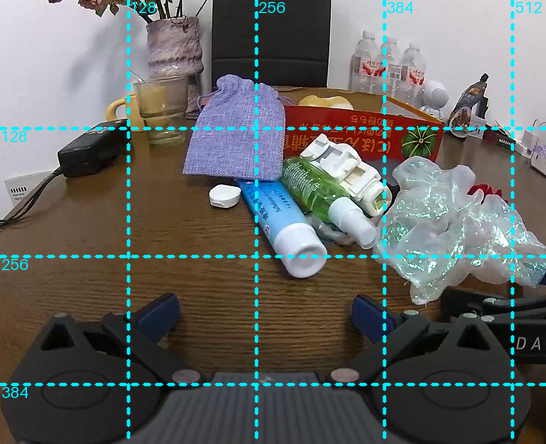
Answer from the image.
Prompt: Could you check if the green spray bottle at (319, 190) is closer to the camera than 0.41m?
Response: Yes

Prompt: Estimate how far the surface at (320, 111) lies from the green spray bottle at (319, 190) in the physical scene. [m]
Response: 0.136

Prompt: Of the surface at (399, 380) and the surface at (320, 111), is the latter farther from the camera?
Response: Yes

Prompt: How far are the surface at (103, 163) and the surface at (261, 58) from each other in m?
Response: 0.390

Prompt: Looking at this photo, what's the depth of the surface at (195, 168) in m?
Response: 0.255

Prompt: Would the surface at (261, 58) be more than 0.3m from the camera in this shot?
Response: Yes

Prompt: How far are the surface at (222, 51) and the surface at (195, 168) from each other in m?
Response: 0.395

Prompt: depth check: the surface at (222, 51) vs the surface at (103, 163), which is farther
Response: surface at (222, 51)

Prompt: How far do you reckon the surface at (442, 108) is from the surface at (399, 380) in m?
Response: 0.841

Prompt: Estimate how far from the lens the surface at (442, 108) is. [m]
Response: 0.639

